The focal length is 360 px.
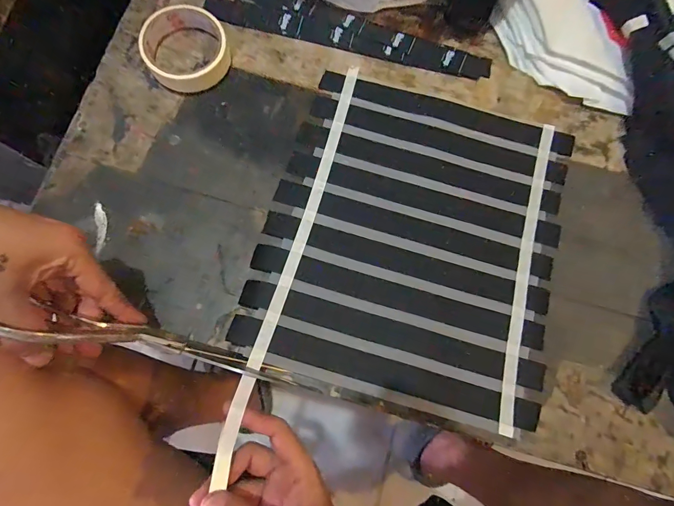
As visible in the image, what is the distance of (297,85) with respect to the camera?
0.413m

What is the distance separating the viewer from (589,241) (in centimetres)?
38.6

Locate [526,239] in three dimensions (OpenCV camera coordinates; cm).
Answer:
(19.6, -1.4, 37.6)

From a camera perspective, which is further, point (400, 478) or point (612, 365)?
point (400, 478)

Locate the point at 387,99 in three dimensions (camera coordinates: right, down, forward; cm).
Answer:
(5.8, -17.7, 41.7)

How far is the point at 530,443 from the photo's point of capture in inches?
12.95

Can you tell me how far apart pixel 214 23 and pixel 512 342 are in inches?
17.81

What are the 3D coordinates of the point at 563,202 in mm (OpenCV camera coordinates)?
(245, -55, 393)

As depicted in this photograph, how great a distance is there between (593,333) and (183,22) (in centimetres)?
55.0

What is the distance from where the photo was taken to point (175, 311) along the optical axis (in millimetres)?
343

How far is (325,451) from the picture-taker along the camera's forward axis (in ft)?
2.233

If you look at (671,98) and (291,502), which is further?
(671,98)

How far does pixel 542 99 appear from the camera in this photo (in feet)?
1.374

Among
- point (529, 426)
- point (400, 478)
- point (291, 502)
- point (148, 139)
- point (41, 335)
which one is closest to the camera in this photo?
point (41, 335)

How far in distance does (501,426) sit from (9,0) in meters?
0.661

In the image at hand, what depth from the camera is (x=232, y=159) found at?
39.0 centimetres

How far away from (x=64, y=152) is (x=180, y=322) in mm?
219

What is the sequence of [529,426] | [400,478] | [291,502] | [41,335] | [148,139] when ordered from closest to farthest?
[41,335] < [291,502] < [529,426] < [148,139] < [400,478]

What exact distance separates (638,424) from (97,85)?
2.096 ft

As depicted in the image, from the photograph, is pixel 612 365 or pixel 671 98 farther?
pixel 671 98

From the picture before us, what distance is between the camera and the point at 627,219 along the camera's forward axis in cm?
38.7

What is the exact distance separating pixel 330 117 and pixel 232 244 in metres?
0.176

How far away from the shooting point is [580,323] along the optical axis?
36.3 cm
